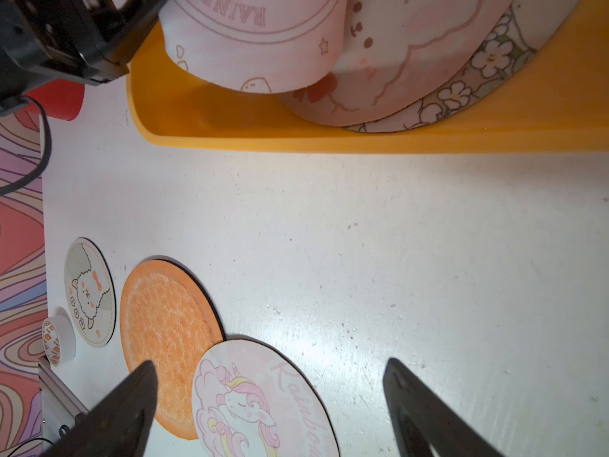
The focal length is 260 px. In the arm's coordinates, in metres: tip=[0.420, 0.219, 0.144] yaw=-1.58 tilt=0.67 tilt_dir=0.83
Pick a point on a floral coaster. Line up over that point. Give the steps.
Floral coaster: pixel (481, 67)
Spot straight below the gripper: (359, 291)
Offset right in the picture: about 0.074 m
Offset up in the picture: about 0.142 m
Picture right, in the arm's axes = (cos(yaw), sin(yaw)) = (cos(-1.58), sin(-1.58)) = (-0.009, -1.000)
Picture up, in the arm's axes = (-sin(yaw), cos(yaw)) = (1.000, -0.009)
Move = offset right * picture right + offset up * picture up = 0.074 * (-0.009, -1.000) + 0.142 * (1.000, -0.009) = (0.141, -0.075) m
Goal = tip + move = (0.420, 0.219) + (0.141, -0.075) = (0.561, 0.144) m
Length of the move = sqrt(0.141^2 + (-0.075)^2) = 0.160 m
Lined up before moving (within 0.02 m)? 0.160 >= 0.02, so no
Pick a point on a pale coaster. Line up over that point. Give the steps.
Pale coaster: pixel (393, 79)
Spot straight below the gripper: (359, 291)
Offset right in the picture: about 0.025 m
Offset up in the picture: about 0.145 m
Picture right, in the arm's axes = (cos(yaw), sin(yaw)) = (cos(-1.58), sin(-1.58)) = (-0.009, -1.000)
Picture up, in the arm's axes = (-sin(yaw), cos(yaw)) = (1.000, -0.009)
Move = offset right * picture right + offset up * picture up = 0.025 * (-0.009, -1.000) + 0.145 * (1.000, -0.009) = (0.145, -0.026) m
Goal = tip + move = (0.420, 0.219) + (0.145, -0.026) = (0.565, 0.193) m
Length of the move = sqrt(0.145^2 + (-0.026)^2) = 0.147 m
Lined up before moving (within 0.02 m)? 0.147 >= 0.02, so no
